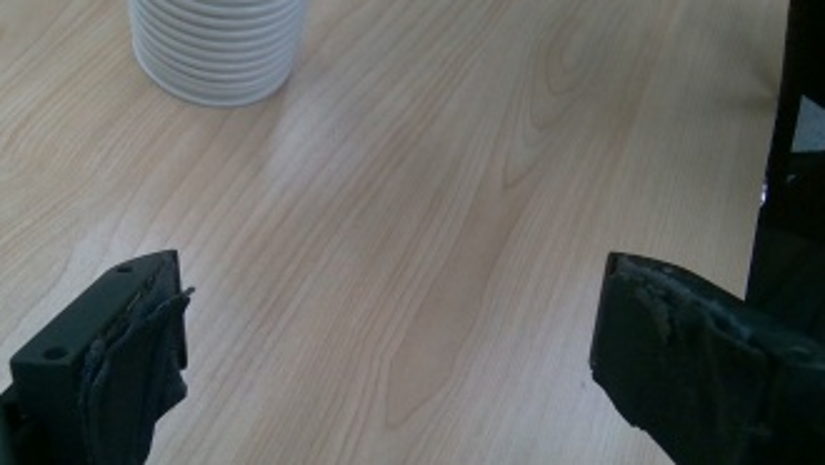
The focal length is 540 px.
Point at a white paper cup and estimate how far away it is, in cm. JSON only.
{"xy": [218, 23], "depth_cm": 19.7}
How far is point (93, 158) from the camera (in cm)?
21.2
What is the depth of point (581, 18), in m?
0.322
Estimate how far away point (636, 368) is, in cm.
8.7
